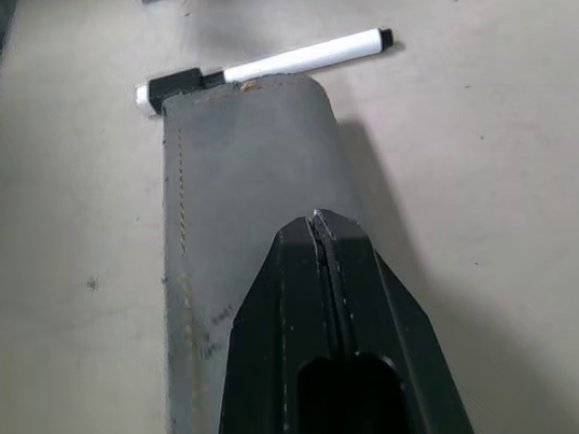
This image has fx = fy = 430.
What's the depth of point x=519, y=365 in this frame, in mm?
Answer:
113 millimeters
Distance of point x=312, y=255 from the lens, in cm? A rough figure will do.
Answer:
7 centimeters
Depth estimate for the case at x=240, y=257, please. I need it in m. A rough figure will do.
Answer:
0.10 meters
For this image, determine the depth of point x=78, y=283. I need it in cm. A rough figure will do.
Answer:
15 centimeters
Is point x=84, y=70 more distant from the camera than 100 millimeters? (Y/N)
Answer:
Y
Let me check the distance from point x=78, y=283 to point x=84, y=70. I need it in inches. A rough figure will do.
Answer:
5 inches
